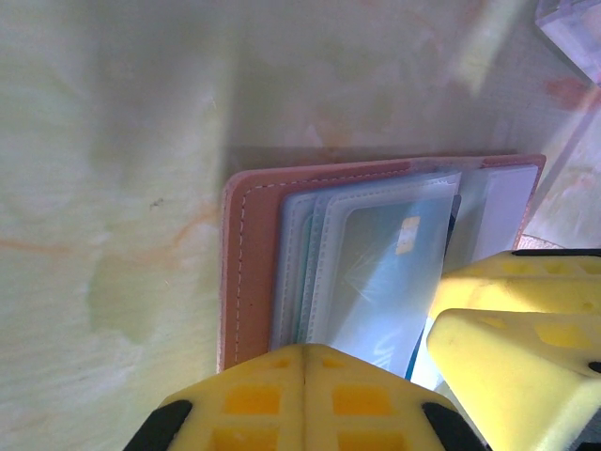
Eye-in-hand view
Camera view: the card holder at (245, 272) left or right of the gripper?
left
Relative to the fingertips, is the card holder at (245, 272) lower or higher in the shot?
higher
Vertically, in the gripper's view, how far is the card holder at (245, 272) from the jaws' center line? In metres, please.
up: 0.026
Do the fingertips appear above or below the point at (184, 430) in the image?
above
